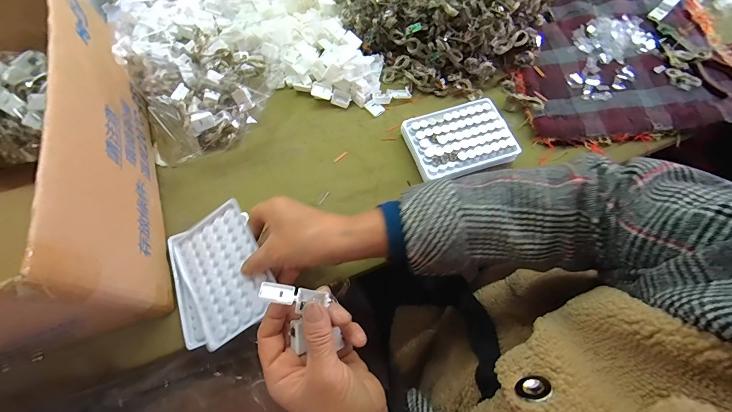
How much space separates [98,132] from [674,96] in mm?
712

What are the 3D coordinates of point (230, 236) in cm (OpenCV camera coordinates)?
(-14.7, 3.3, 35.9)

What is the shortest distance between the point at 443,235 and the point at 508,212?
0.059 meters

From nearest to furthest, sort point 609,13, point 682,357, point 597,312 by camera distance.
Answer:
point 682,357 → point 597,312 → point 609,13

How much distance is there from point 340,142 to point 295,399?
1.019ft

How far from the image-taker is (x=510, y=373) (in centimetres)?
24.3

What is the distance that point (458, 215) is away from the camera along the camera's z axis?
0.915 feet

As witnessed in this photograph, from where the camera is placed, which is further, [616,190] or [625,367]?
[616,190]

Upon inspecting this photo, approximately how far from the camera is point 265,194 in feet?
1.382

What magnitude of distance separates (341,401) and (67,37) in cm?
40.2

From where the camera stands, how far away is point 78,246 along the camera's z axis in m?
0.244

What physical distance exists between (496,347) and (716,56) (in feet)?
1.855

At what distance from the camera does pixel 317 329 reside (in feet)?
0.831

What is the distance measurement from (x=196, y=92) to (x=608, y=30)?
61.3cm

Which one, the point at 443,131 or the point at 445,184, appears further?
the point at 443,131

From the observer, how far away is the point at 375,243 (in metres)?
0.288

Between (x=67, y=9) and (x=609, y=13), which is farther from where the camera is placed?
(x=609, y=13)

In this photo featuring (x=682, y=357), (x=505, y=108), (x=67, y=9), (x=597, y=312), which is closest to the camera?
(x=682, y=357)

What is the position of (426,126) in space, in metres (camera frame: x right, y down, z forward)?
(0.080, -0.104, 0.436)

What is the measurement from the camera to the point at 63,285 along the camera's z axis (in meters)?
0.232

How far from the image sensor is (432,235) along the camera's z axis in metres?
0.280

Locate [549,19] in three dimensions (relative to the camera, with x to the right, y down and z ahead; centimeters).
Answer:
(27.0, -27.4, 48.6)

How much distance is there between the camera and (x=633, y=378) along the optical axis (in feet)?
0.691
